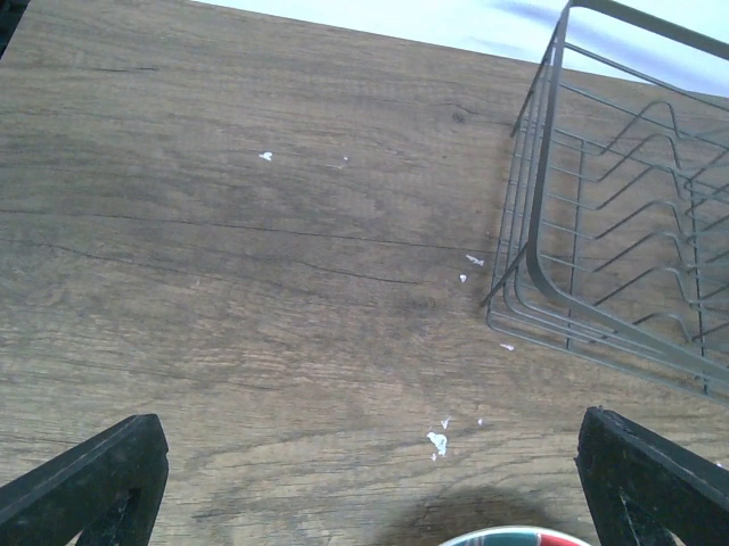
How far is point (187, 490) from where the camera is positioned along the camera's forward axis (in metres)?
0.255

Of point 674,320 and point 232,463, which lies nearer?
point 232,463

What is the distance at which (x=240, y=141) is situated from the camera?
35.5 centimetres

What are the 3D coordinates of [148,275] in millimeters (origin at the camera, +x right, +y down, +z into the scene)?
(-149, -1, 300)

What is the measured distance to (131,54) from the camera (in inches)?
14.61

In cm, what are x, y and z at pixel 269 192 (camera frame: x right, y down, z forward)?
(-7.6, -6.4, 34.2)

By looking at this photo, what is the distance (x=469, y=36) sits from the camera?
43.4 cm

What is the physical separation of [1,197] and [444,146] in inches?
13.24

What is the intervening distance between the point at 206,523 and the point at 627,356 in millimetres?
314

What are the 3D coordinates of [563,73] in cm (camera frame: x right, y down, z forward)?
(20.1, -21.1, 45.8)

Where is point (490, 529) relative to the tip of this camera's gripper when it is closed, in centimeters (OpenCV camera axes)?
(6.8, 10.8, 15.4)

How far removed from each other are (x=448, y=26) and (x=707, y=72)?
0.927 feet

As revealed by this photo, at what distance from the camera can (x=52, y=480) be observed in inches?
2.53

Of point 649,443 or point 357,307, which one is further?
point 357,307

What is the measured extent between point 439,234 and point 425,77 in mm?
169

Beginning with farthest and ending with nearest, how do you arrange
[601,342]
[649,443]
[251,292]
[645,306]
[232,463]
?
1. [645,306]
2. [601,342]
3. [251,292]
4. [232,463]
5. [649,443]

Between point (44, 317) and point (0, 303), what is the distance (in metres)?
0.029

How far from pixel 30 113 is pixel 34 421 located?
0.230 meters

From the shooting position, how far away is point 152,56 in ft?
1.227

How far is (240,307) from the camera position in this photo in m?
0.302

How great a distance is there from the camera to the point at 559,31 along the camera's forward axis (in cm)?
30.4

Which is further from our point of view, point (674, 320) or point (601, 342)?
point (674, 320)

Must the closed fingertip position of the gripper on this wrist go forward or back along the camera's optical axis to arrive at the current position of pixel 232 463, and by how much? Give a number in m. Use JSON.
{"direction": "forward", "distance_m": 0.169}

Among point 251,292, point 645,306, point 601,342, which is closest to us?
point 251,292

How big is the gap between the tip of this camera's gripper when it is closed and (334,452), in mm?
197

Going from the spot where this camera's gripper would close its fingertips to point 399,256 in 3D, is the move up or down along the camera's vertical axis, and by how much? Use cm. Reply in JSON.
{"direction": "up", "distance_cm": 5.0}

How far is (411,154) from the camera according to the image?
0.381 metres
